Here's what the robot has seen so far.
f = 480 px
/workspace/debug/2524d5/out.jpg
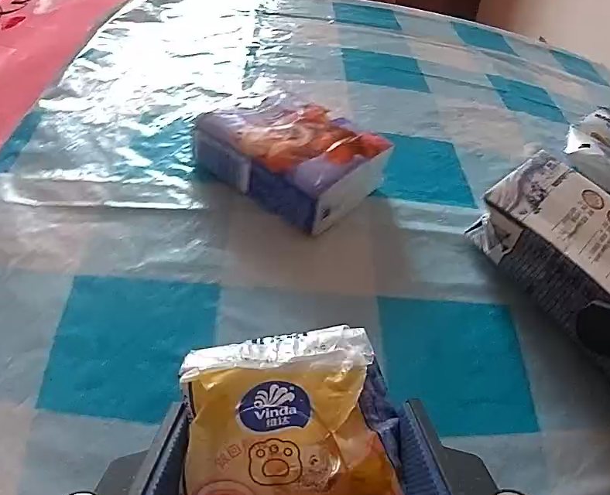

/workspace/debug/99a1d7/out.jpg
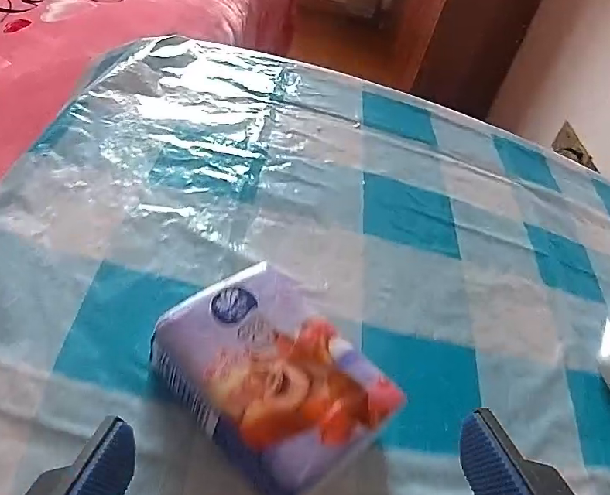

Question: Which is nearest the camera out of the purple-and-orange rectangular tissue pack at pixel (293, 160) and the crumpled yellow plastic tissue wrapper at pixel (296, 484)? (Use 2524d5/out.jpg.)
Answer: I'd say the crumpled yellow plastic tissue wrapper.

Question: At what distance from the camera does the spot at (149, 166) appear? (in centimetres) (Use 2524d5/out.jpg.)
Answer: The spot at (149, 166) sits about 20.9 centimeters away.

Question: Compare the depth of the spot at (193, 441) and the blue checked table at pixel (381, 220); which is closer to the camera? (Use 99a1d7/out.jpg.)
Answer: The spot at (193, 441) is nearer.

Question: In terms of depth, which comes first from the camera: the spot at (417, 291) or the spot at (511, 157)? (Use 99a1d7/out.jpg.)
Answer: The spot at (417, 291) is closest.

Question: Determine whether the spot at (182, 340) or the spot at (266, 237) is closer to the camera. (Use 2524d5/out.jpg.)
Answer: The spot at (182, 340) sits closer.

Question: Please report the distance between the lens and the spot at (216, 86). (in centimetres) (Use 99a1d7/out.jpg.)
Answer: The depth is 30.8 centimeters.

